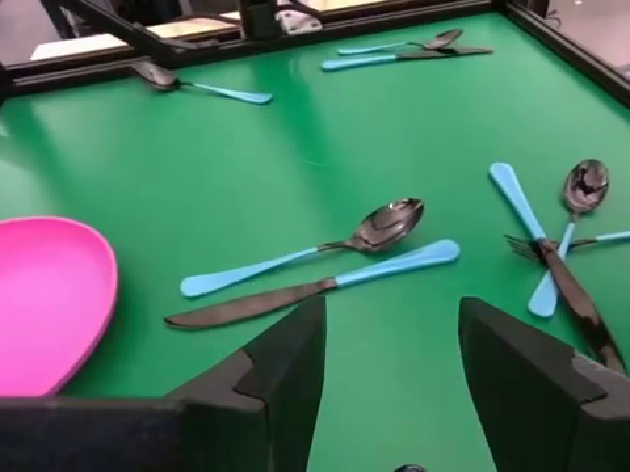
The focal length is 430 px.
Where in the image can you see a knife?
(313, 291)

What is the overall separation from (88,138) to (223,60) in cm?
21.2

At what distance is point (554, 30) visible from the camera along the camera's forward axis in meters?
0.537

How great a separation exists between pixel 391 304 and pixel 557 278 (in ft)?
0.408

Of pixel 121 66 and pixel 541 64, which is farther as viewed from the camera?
pixel 121 66

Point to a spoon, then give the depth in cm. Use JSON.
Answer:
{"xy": [383, 226], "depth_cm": 33.8}

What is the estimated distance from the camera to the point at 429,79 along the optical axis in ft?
1.693

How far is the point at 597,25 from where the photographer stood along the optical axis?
244.2cm

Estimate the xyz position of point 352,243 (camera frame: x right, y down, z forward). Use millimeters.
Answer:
(31, 6, 347)

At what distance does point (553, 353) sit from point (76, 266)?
1.219ft

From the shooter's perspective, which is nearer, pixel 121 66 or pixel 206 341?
pixel 206 341

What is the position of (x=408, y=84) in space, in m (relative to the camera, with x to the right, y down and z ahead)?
(0.116, -0.187, 0.514)

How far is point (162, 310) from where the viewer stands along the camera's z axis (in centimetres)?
33.2

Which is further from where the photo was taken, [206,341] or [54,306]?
[54,306]

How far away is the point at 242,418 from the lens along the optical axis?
49 mm

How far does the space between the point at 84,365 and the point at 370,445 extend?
204mm

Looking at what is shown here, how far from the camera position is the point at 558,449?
0.198 ft

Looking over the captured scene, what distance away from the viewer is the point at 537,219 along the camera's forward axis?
0.343 meters

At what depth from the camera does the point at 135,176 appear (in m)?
0.450
